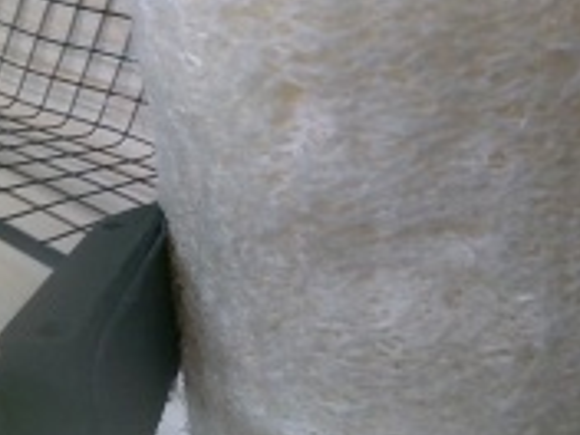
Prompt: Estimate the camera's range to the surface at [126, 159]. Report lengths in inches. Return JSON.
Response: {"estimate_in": 9.8}

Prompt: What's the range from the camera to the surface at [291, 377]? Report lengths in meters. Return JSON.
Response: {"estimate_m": 0.071}

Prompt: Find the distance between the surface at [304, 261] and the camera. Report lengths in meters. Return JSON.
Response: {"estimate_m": 0.062}

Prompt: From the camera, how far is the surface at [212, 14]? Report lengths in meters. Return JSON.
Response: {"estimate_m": 0.058}

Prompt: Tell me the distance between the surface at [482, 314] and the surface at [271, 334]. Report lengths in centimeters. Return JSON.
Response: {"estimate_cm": 2.0}

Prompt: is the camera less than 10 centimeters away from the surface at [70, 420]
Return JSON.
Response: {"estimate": true}

